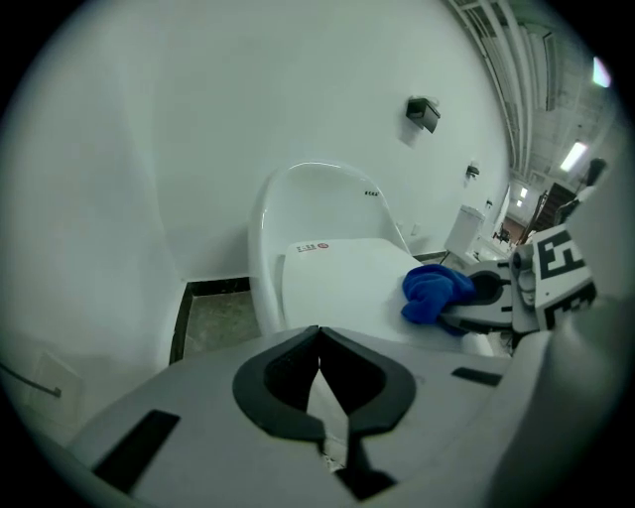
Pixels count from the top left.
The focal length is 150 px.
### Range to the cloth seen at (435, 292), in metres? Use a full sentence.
The range from the camera to the cloth seen at (435, 292) is 0.136 m.

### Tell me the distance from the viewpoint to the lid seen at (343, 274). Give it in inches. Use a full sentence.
The depth of the lid seen at (343, 274) is 9.8 in.

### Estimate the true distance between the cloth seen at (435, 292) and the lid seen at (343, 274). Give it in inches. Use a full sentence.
The distance separating the cloth seen at (435, 292) and the lid seen at (343, 274) is roughly 5.6 in.

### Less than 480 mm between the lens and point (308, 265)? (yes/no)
yes

